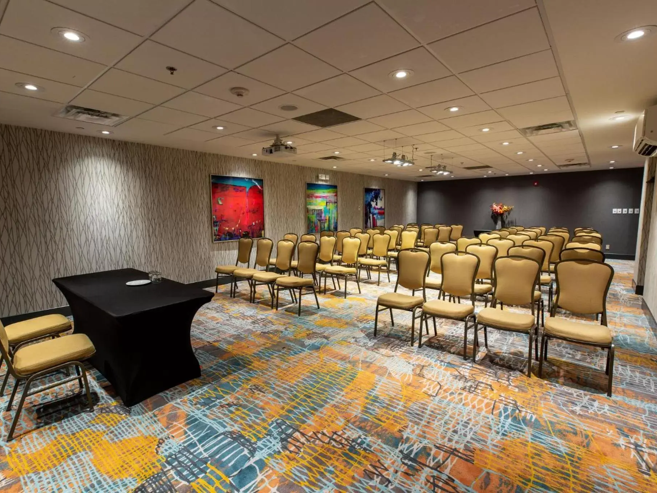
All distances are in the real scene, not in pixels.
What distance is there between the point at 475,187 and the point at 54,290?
49.7 ft

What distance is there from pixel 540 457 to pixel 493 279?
2965 mm

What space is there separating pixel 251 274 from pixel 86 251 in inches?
111

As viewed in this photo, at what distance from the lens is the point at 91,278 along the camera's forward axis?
3901mm

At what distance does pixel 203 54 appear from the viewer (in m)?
2.72

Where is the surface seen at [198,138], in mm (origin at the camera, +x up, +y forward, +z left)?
(1925, 5784, 2319)

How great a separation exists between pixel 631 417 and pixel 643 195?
26.4 ft

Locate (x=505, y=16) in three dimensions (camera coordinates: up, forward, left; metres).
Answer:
(1.56, 2.30, -1.19)

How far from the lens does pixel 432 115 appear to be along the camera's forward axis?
4.76 metres

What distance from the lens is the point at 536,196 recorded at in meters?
13.6

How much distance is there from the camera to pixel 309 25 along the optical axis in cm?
235

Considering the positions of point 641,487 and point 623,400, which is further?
point 623,400

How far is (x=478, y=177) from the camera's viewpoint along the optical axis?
14574 mm

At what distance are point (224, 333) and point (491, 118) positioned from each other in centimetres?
493

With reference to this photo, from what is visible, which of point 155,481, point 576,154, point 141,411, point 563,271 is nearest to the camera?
point 155,481

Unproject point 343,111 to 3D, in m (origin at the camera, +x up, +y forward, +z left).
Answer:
(1.82, 4.50, -0.19)

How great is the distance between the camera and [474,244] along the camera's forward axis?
576 cm

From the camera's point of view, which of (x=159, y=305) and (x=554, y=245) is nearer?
(x=159, y=305)

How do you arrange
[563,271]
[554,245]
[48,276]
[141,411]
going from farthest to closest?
[554,245] > [48,276] > [563,271] > [141,411]

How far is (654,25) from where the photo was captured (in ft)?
7.96

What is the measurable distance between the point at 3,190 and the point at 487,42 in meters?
6.40

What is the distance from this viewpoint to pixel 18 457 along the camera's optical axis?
220 cm

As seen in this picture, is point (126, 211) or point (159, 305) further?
point (126, 211)
